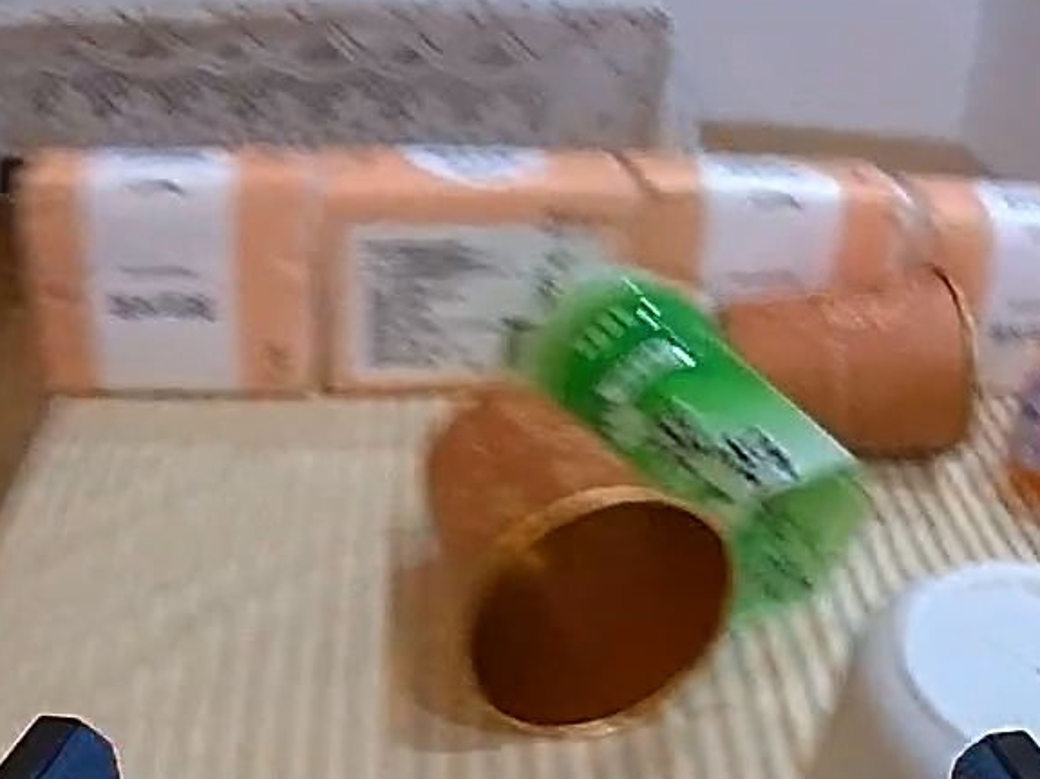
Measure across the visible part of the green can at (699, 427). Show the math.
Real size ≈ 12.7 cm
Opposite edges: (568, 286), (831, 570)
Size in pixels = √((831 − 568)² + (570 − 286)²) = 387 px
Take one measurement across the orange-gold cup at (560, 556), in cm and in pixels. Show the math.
Real size ≈ 6.7 cm
Opposite edges: (470, 677), (628, 467)
Size in pixels = √((628 − 470)² + (677 − 467)²) = 263 px
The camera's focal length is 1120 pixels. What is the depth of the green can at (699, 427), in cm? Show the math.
Depth = focal length × real size ÷ size in pixels = 1120 × 12.7 ÷ 387 = 36.8 cm
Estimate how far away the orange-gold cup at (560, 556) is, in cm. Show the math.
Depth = focal length × real size ÷ size in pixels = 1120 × 6.7 ÷ 263 = 28.5 cm
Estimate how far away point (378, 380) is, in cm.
41.9
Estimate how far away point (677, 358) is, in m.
0.342
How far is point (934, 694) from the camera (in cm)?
17.6
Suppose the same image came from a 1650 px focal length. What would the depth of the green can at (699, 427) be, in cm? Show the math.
Depth = focal length × real size ÷ size in pixels = 1650 × 12.7 ÷ 387 = 54.1 cm
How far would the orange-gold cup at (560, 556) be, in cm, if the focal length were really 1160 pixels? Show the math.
Depth = focal length × real size ÷ size in pixels = 1160 × 6.7 ÷ 263 = 29.6 cm
